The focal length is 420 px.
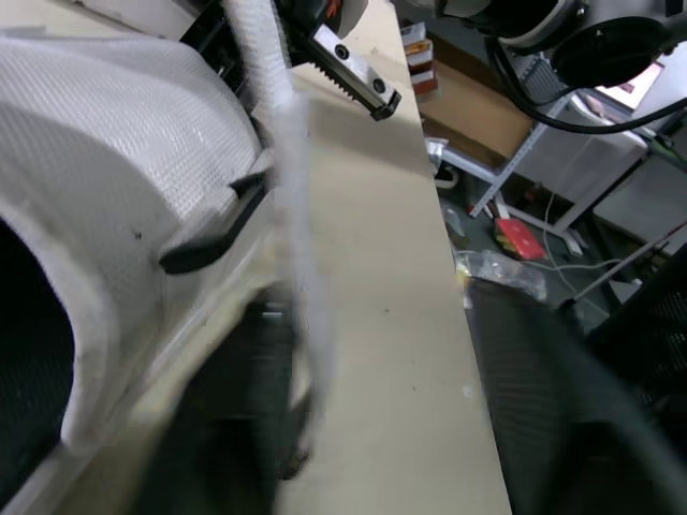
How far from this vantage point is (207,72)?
120 mm

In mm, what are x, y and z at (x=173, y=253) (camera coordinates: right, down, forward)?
(-35, 0, 86)

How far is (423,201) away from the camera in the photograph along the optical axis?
1.041 feet

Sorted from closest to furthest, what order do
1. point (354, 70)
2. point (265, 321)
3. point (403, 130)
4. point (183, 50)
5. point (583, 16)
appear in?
point (265, 321), point (183, 50), point (354, 70), point (583, 16), point (403, 130)

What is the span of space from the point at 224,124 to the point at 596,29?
25.1 cm

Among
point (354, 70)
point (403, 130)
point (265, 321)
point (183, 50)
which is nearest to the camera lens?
point (265, 321)

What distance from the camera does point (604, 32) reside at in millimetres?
249

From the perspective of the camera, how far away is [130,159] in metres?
0.084

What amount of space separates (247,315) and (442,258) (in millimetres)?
218

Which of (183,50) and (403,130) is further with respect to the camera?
(403,130)

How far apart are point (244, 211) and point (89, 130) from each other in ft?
0.122

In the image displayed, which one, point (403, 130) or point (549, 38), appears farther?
point (403, 130)

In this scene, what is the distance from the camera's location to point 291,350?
0.076 meters

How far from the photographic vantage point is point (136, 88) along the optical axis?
0.094 m

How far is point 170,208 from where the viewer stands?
89 millimetres

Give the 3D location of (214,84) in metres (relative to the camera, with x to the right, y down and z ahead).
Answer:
(-0.037, -0.049, 0.120)

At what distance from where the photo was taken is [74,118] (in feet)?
0.256

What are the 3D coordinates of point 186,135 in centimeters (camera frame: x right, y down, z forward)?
(-3.8, -2.8, 10.0)

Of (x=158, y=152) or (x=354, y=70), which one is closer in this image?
(x=158, y=152)

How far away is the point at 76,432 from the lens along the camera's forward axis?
3.04 inches

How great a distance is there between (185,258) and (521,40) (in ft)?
0.904

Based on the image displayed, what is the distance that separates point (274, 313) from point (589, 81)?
289mm

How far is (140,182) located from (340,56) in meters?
0.119
